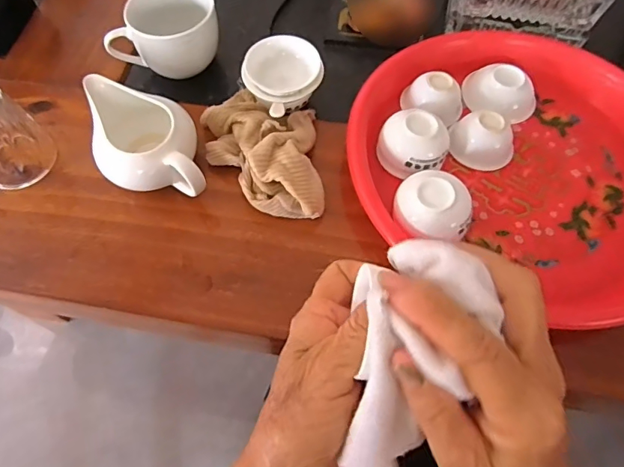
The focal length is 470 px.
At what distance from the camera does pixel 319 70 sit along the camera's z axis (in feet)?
1.263

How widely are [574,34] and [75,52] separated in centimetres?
47.3

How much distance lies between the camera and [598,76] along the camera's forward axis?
0.411 metres

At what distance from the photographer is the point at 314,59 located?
0.389 m

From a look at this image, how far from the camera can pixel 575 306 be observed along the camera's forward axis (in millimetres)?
338

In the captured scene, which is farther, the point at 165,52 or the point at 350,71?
the point at 350,71

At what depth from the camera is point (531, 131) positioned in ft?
1.348

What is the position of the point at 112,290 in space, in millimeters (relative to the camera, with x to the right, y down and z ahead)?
(-148, 41, 346)

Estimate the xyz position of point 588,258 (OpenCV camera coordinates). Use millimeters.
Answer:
(194, 14, 363)

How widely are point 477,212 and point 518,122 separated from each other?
4.15 inches

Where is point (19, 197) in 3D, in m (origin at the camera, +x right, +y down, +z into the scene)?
(-0.244, -0.031, 0.372)

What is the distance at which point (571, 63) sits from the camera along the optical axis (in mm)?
418

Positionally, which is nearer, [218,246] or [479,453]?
[479,453]

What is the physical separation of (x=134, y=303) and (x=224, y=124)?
0.507 feet

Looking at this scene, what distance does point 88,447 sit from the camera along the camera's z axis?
95.0 centimetres

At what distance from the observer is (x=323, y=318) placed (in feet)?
0.867

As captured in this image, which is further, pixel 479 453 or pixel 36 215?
pixel 36 215

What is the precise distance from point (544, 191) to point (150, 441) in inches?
36.85

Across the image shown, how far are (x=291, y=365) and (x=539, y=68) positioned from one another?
0.347 m

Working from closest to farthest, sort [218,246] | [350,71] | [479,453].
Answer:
[479,453] < [218,246] < [350,71]

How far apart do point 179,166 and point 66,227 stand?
11.3 cm

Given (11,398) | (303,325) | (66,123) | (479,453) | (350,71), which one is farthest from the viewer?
(11,398)

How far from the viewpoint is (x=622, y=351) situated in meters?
0.340
